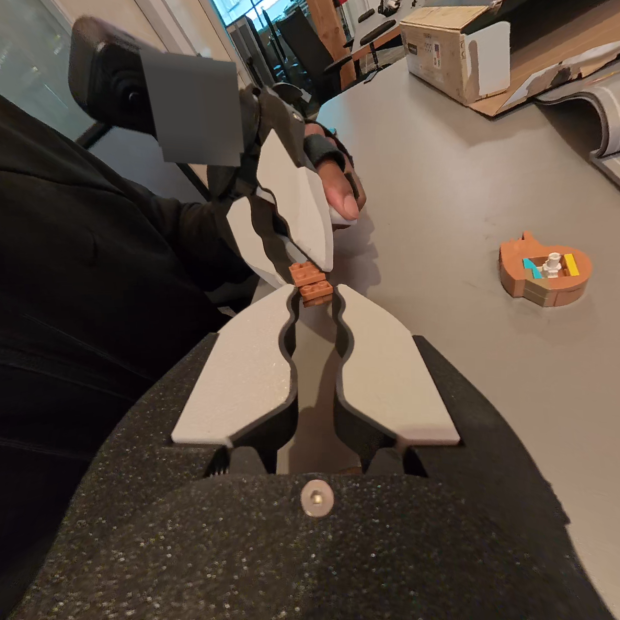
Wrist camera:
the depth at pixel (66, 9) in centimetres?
The depth is 202.4 centimetres.

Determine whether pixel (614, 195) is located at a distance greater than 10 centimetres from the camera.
Yes.

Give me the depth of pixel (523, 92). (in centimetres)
The camera is 26.4 centimetres from pixel (523, 92).

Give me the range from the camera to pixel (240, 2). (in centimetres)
Pixel (240, 2) sits about 399.2 centimetres away.

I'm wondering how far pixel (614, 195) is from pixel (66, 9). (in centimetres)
It's about 341.3 centimetres.

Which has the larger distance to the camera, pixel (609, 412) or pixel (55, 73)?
Pixel (55, 73), by depth.

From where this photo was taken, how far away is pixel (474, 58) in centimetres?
That's 29.7 centimetres.

